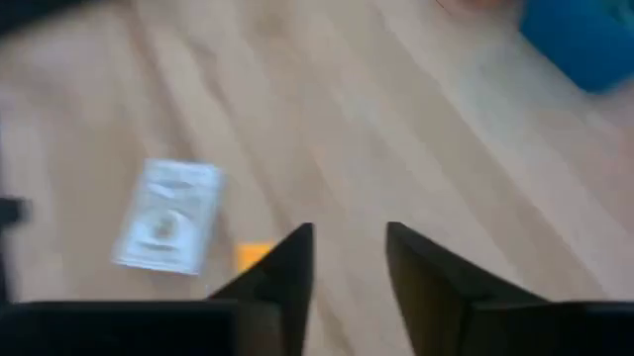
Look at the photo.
Operator: what depth is pixel column 441, row 267 at
Robot: Approximately 70 mm
Operator: Depth ordering question: pixel column 367, row 93 in front of pixel column 531, row 273 relative to the camera? Return a boolean.
Robot: False
Operator: I want to know how far pixel column 472, row 24 is from the camera.
Robot: Approximately 335 mm
Operator: Find the depth of pixel column 196, row 63.
Robot: Approximately 343 mm
Operator: Check: pixel column 69, row 179 nearer than 190 mm to camera? Return a boolean.
Robot: False
Operator: Give the depth of pixel column 27, row 118 relative to the camera.
Robot: Approximately 332 mm
Operator: how far pixel column 69, row 179 from pixel column 531, row 273
Robot: Approximately 413 mm
